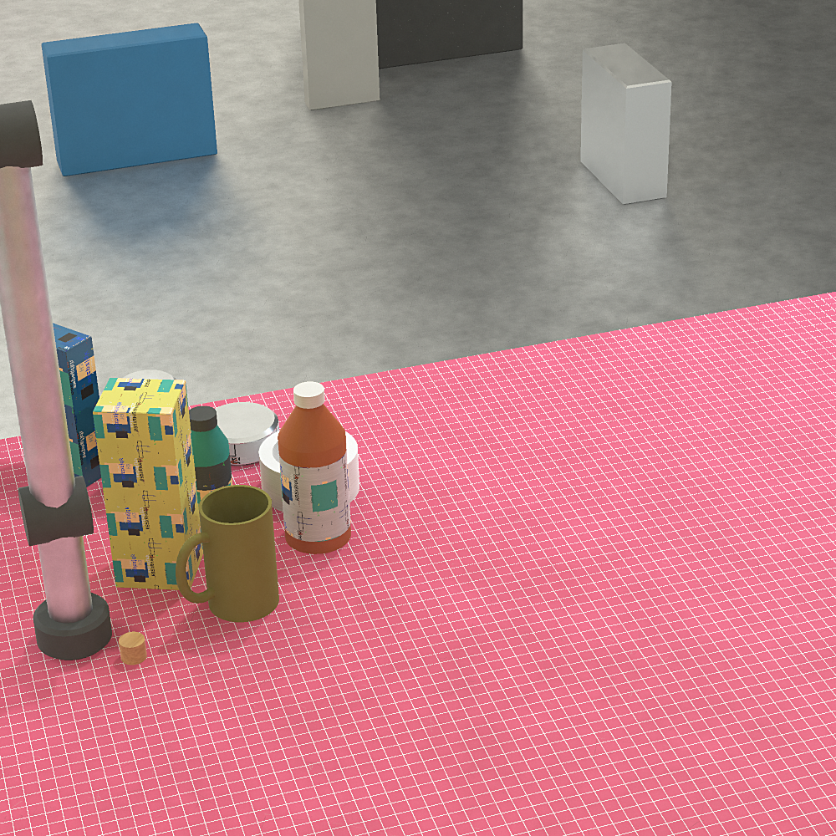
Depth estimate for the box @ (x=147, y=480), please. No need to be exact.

About 1.8 m

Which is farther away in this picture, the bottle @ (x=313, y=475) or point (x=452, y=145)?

Point (x=452, y=145)

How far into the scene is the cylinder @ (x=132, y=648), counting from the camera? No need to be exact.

About 1.8 m

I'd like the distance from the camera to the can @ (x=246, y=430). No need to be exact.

About 2.1 m

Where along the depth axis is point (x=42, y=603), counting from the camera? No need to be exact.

About 1.8 m

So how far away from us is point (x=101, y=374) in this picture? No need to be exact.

About 3.5 m

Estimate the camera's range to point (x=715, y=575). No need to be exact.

About 1.9 m

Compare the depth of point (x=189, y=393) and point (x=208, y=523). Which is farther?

Point (x=189, y=393)

